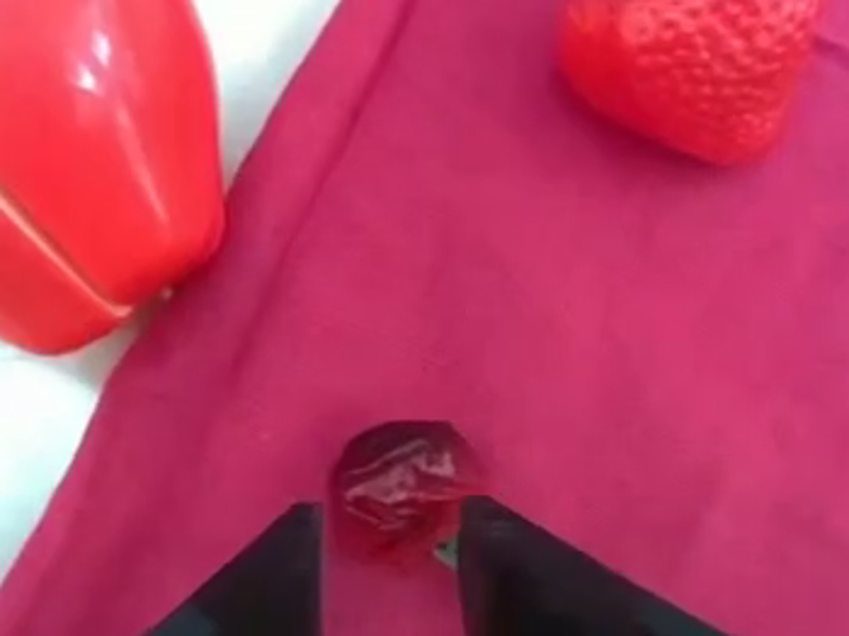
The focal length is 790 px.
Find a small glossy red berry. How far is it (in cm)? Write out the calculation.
Location: (406, 479)
Endpoints: (388, 565), (412, 421)
Span in the image = √((412 − 388)² + (565 − 421)²) = 146 px
Physical span ≈ 2.3 cm
Distance from the camera = focal length × physical span ÷ span in the image = 790 × 2.3 ÷ 146 = 12.4 cm
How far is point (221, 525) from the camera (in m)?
0.128
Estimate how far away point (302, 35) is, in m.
0.142
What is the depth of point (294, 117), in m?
0.136
